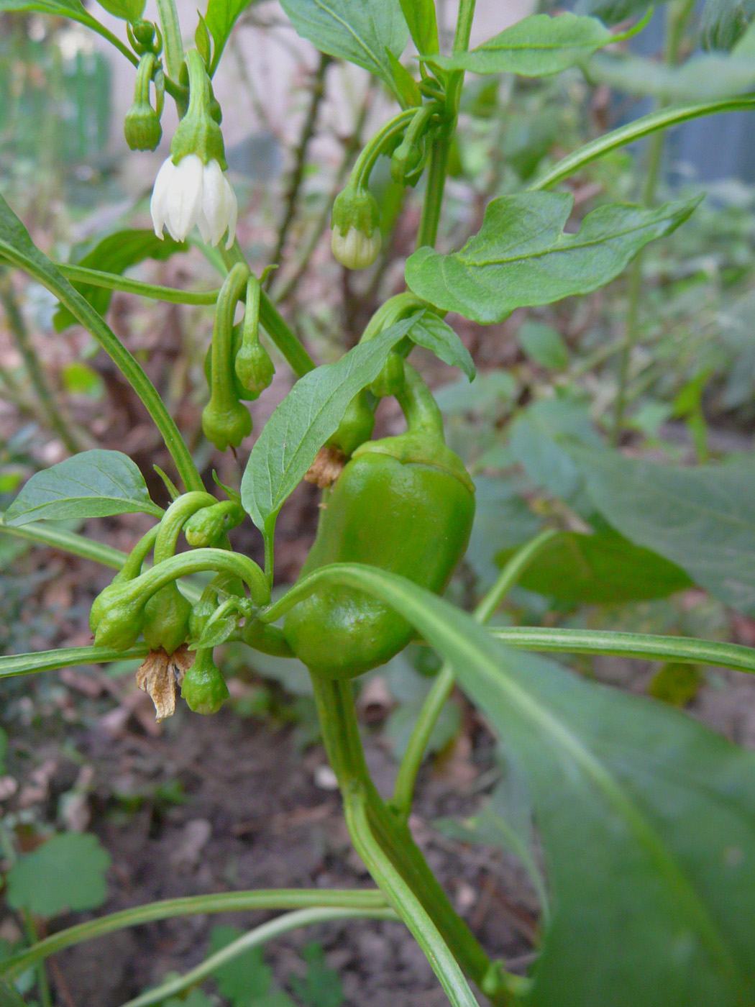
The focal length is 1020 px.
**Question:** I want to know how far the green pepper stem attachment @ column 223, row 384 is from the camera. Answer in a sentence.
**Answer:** The z-distance from the camera to the green pepper stem attachment @ column 223, row 384 is 16.7 cm.

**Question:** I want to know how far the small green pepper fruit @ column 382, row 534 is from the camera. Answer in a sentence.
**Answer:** The z-distance from the camera to the small green pepper fruit @ column 382, row 534 is 16.7 cm.

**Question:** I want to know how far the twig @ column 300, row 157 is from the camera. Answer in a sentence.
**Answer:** The z-distance from the camera to the twig @ column 300, row 157 is 38.6 cm.

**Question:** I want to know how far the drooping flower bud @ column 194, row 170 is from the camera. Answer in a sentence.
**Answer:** The z-distance from the camera to the drooping flower bud @ column 194, row 170 is 16.1 cm.

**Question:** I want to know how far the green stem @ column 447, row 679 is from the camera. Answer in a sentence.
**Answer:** The z-distance from the camera to the green stem @ column 447, row 679 is 22.1 cm.

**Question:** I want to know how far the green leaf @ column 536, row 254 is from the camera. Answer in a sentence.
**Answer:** The z-distance from the camera to the green leaf @ column 536, row 254 is 15.4 cm.

